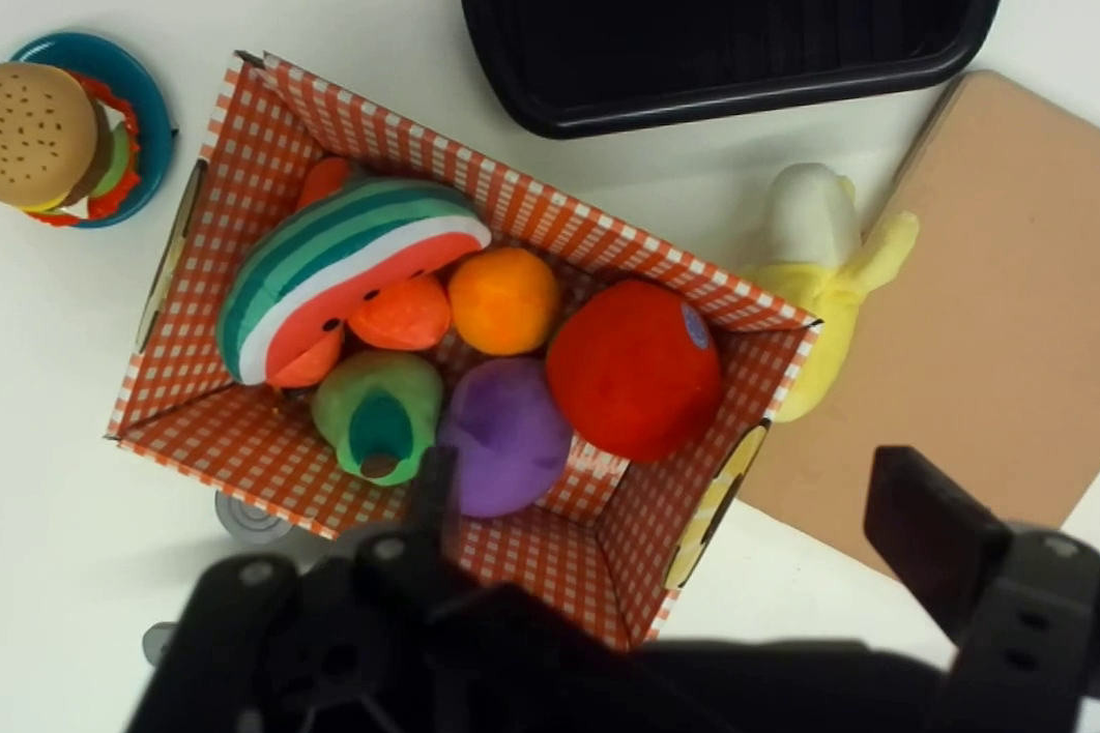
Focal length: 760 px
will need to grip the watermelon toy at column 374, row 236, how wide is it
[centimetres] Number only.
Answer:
4.5
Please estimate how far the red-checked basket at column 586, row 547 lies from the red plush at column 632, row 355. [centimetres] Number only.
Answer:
13.3
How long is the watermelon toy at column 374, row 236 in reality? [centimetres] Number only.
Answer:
11.9
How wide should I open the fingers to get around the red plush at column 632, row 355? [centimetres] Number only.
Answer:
7.4
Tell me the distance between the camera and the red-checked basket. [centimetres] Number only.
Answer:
41.1
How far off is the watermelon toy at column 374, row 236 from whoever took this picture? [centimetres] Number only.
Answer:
31.1
